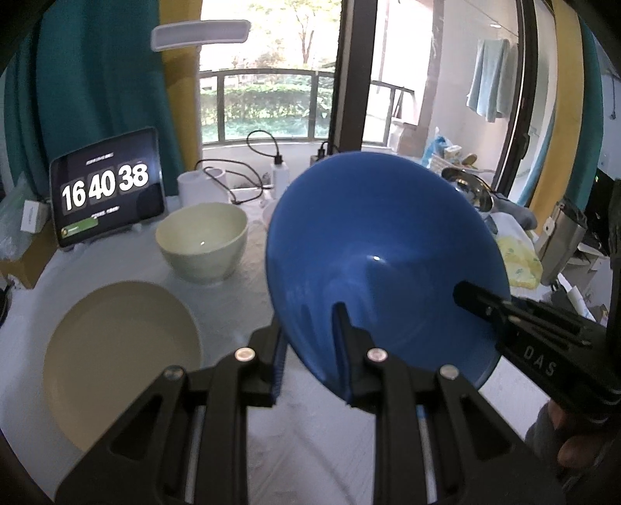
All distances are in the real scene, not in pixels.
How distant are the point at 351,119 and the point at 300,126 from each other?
1493 millimetres

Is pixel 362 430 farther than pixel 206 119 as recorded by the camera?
No

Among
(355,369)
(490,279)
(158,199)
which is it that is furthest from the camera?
(158,199)

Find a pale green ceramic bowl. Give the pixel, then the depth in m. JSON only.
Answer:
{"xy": [204, 241], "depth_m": 0.320}

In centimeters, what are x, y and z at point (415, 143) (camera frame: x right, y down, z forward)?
(103.9, -103.6, 197.7)

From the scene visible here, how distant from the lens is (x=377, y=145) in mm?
2098

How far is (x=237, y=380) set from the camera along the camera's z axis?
66 mm

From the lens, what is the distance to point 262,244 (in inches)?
13.75

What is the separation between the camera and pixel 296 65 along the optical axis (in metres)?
1.46

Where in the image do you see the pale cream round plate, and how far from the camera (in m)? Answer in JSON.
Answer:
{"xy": [120, 357], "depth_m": 0.172}

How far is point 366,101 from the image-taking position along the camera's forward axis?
0.49 metres

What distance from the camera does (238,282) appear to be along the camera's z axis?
0.933ft

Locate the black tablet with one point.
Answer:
(107, 190)

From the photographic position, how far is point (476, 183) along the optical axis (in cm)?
35.9

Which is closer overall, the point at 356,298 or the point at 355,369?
the point at 355,369

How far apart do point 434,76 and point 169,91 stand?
2.30m

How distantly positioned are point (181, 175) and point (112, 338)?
302 millimetres

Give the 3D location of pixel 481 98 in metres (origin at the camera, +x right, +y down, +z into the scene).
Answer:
(1.287, -1.132, 1.129)

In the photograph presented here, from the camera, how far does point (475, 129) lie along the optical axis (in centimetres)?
174.3

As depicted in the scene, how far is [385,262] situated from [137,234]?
0.39 m
